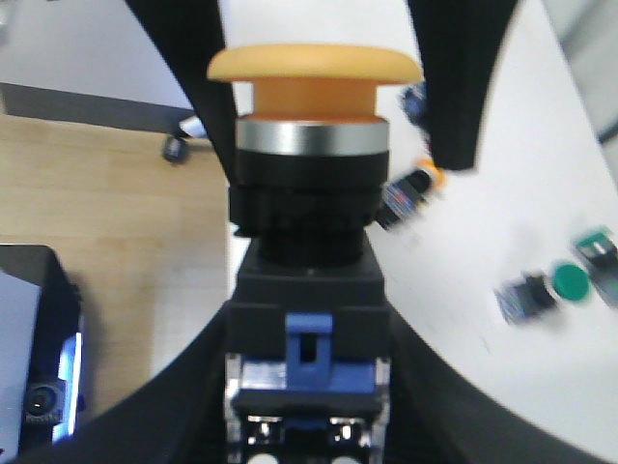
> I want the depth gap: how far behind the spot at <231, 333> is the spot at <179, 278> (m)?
1.116 m
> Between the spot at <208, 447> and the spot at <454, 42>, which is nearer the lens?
The spot at <208, 447>
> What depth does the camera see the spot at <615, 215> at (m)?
0.581 m
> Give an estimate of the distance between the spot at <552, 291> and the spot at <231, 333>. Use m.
0.413 m
